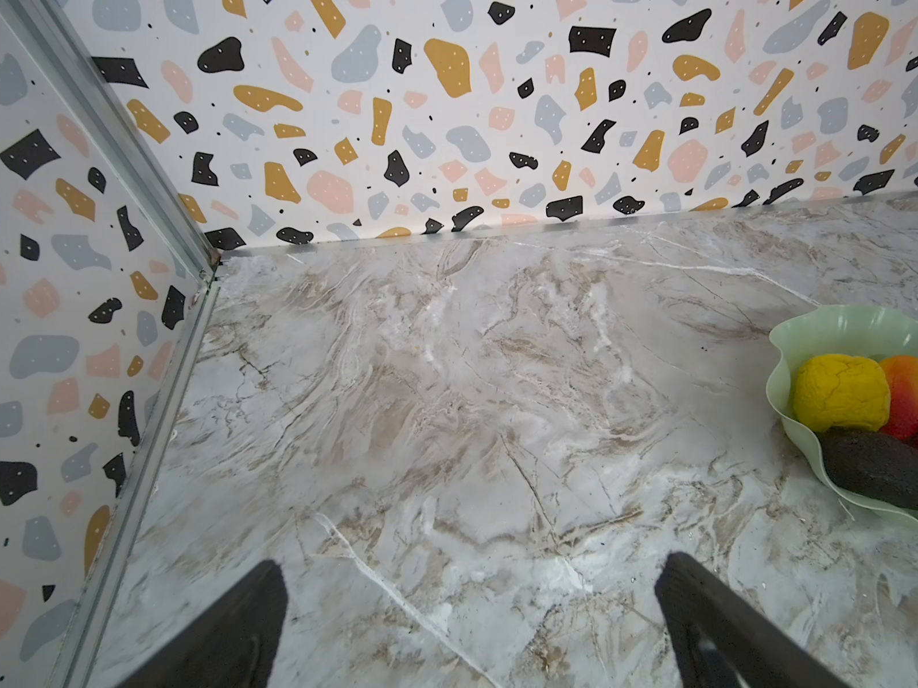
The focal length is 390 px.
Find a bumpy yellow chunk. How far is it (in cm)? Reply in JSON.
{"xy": [840, 393], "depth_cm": 33.8}
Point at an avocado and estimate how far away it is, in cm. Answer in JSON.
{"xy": [874, 466], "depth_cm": 31.1}
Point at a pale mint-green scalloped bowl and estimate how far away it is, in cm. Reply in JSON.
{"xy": [893, 333], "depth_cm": 37.6}
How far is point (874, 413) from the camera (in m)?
0.329
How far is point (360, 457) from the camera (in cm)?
36.8
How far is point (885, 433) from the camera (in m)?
0.345
